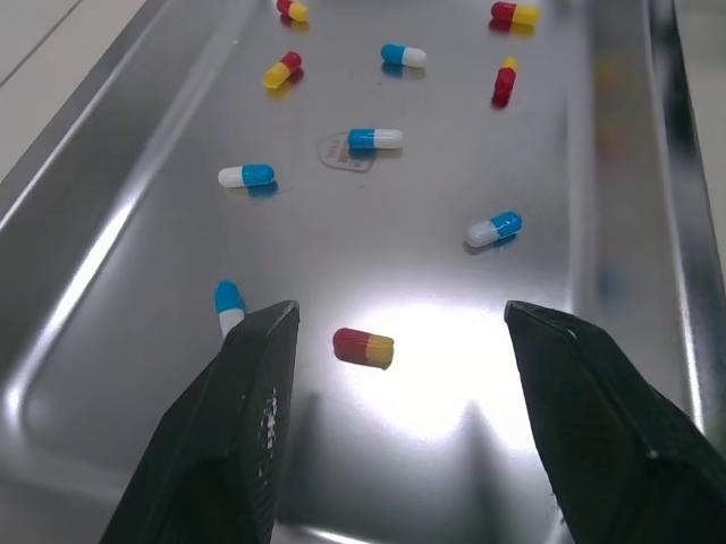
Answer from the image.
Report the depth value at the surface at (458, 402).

Close to 12.3 cm.

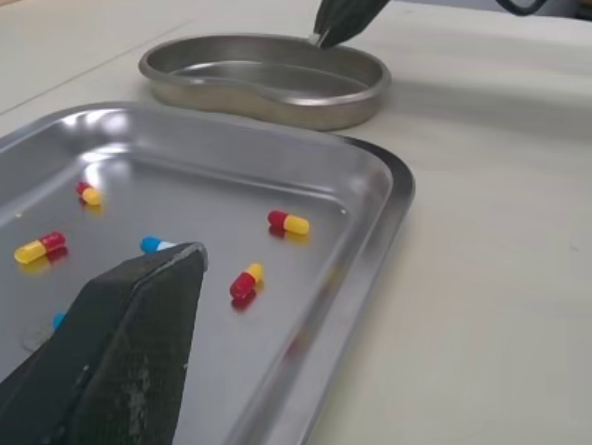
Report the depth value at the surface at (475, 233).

Close to 27.7 cm.

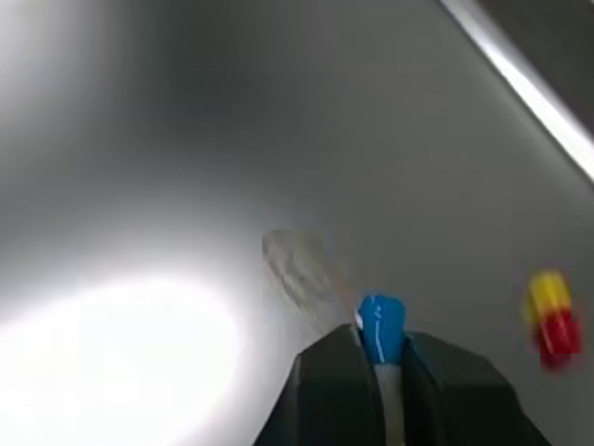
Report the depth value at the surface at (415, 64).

Close to 21.2 cm.

